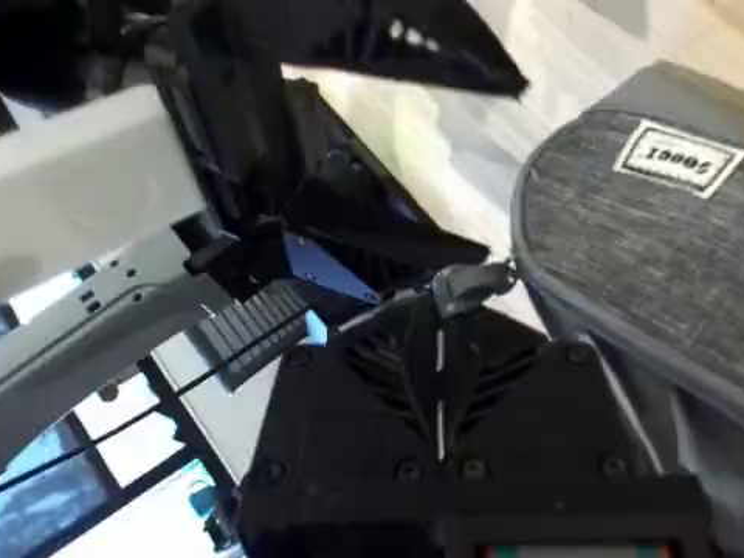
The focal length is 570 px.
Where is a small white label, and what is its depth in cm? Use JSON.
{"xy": [685, 161], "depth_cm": 18.2}
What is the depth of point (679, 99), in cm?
20.2
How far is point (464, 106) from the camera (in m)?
0.33
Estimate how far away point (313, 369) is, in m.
0.14
